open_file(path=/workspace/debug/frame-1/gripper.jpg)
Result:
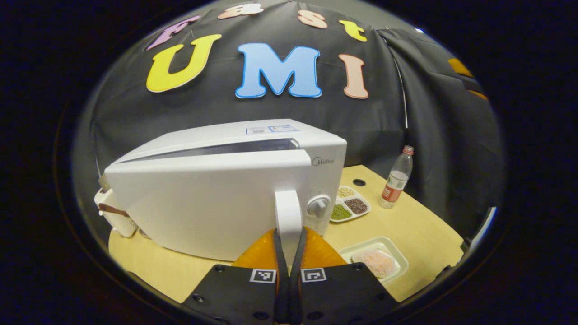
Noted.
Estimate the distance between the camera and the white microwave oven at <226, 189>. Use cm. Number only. 13.0
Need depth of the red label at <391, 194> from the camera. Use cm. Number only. 35.0
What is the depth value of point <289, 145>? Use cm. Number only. 18.5
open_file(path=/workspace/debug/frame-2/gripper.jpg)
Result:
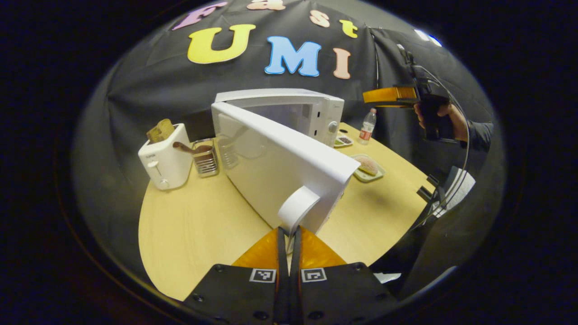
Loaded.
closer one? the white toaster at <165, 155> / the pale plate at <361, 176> white toaster
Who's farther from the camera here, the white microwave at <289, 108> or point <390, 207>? white microwave at <289, 108>
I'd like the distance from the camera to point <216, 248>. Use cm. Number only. 25.1
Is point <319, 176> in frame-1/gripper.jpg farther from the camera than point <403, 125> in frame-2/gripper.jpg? Nope.
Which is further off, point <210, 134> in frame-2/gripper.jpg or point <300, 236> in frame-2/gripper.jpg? point <210, 134> in frame-2/gripper.jpg
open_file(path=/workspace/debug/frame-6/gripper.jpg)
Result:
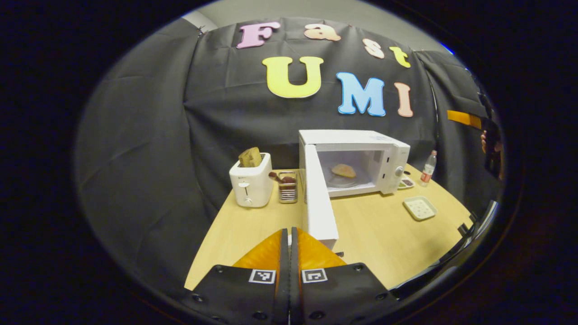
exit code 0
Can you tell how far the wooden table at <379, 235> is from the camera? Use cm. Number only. 35.7
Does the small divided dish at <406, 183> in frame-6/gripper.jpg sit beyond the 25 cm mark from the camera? Yep.
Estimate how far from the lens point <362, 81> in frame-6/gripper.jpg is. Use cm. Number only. 67.8
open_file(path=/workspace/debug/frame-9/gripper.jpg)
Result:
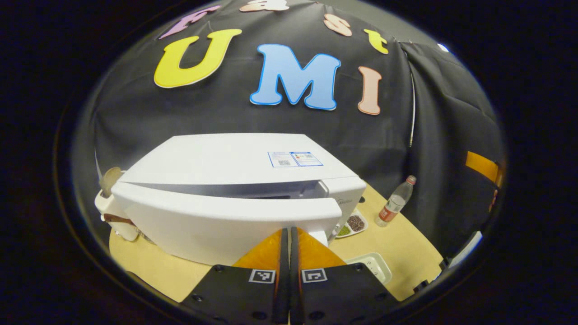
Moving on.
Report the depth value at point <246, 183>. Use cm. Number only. 16.9
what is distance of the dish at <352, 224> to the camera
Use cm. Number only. 41.9
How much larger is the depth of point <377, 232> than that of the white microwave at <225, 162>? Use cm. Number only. 17.3
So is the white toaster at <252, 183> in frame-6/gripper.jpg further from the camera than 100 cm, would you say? Nope.
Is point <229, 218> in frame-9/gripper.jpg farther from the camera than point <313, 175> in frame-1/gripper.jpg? Nope.
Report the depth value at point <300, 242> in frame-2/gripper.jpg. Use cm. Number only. 10.6
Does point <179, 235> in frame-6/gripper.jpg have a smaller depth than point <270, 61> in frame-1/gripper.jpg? Nope.
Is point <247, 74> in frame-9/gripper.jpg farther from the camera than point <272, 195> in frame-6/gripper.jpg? Nope.
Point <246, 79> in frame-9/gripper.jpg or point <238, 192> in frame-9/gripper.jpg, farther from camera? point <246, 79> in frame-9/gripper.jpg
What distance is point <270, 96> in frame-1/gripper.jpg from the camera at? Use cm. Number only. 49.8
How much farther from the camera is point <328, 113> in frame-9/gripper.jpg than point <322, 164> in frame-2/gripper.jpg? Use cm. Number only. 44.3
